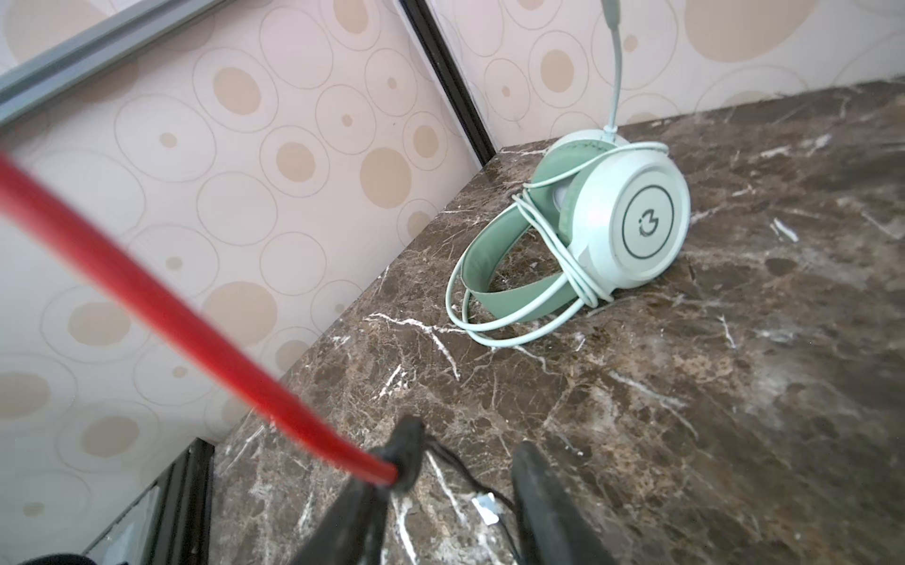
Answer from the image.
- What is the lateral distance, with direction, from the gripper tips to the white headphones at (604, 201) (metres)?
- 0.110 metres to the right.
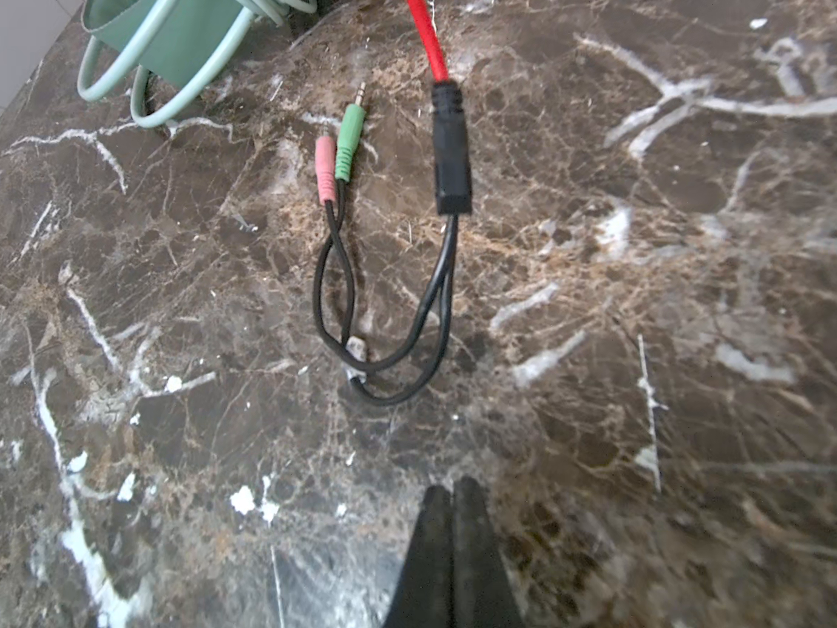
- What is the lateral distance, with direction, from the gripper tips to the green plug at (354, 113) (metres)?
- 0.041 metres to the left.
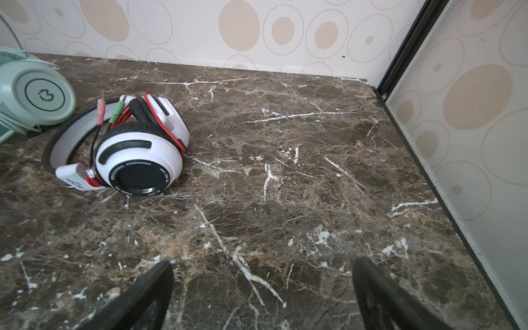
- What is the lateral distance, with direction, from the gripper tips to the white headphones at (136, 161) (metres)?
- 0.150 metres to the left.
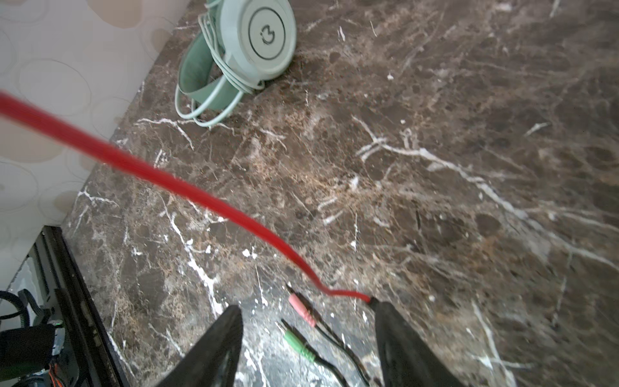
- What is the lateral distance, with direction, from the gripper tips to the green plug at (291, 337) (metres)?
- 0.016 metres to the left.
